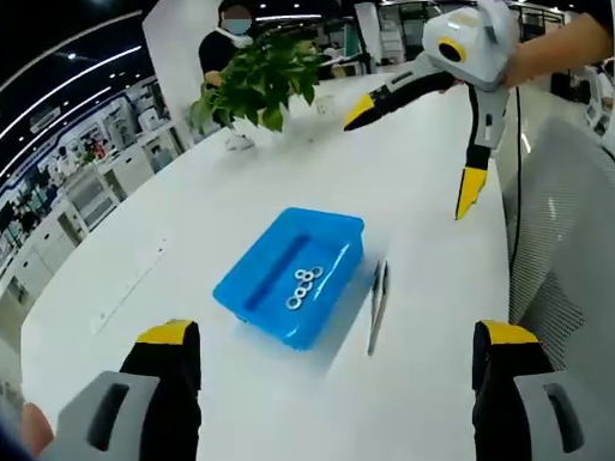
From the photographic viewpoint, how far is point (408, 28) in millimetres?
4155

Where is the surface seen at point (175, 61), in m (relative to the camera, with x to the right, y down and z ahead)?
(-1.938, -2.291, 2.605)

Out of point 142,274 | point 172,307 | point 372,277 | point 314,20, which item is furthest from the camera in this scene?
point 314,20

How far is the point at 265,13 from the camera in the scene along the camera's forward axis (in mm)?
3863

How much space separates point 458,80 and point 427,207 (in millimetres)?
210

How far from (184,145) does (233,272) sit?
143.61 inches

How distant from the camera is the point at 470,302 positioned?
225 mm

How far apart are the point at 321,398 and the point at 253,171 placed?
0.552 m

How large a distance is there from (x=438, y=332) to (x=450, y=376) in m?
0.051

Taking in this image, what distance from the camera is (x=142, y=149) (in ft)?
6.940

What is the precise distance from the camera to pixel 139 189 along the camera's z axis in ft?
2.918

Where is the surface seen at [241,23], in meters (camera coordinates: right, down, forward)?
(-0.448, -1.245, 1.122)

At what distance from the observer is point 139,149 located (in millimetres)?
2121

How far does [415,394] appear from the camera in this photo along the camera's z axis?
0.179 metres

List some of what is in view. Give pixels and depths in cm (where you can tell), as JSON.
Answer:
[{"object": "blue container", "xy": [291, 276], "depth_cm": 33.2}, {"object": "potted green plant", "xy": [260, 85], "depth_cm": 51.4}, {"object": "grey mesh chair", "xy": [594, 284]}]

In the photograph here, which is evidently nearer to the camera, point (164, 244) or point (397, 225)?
point (397, 225)

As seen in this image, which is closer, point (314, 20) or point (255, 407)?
point (255, 407)

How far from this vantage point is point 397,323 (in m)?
0.241
